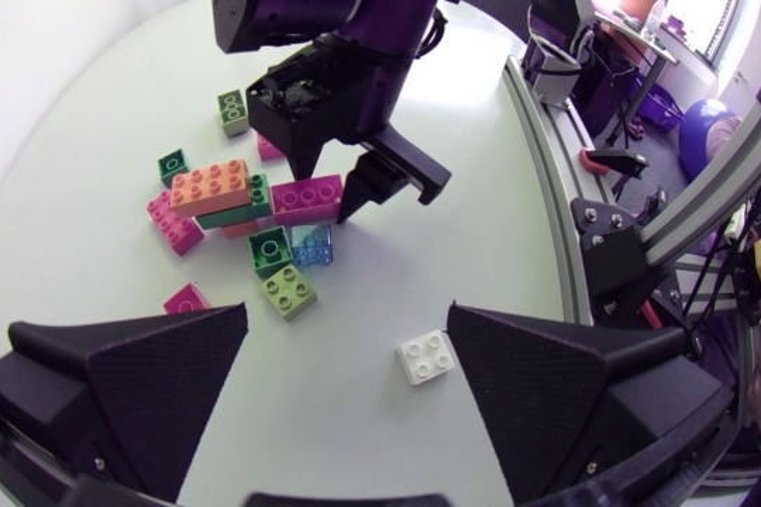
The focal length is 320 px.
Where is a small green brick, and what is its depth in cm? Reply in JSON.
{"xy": [289, 290], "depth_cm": 23.1}
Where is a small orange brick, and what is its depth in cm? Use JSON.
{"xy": [210, 190], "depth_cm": 22.2}
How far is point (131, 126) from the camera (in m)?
0.363
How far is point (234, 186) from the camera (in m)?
0.222
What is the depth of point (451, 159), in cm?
32.2
